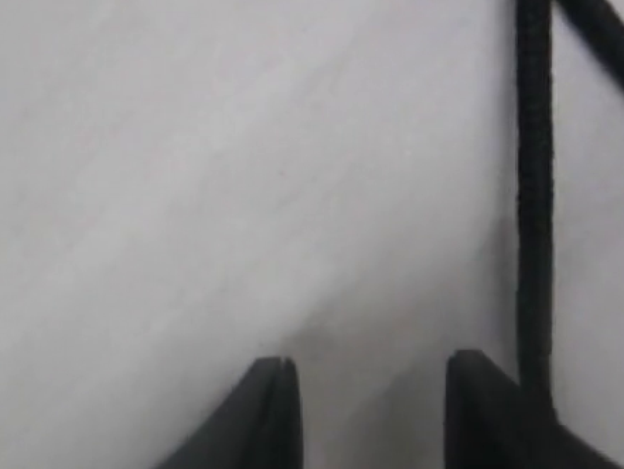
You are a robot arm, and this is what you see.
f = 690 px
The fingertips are 0.025 metres off the table.
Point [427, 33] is 0.000 metres above the table.
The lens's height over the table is 0.141 metres.
